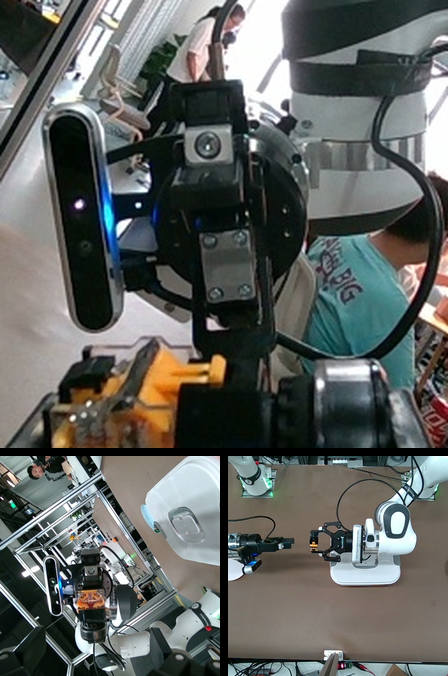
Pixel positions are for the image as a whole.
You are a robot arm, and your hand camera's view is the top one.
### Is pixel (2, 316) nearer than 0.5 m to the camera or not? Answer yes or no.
No.

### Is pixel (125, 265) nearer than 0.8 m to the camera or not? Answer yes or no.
Yes.

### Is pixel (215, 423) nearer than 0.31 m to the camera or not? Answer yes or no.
Yes.

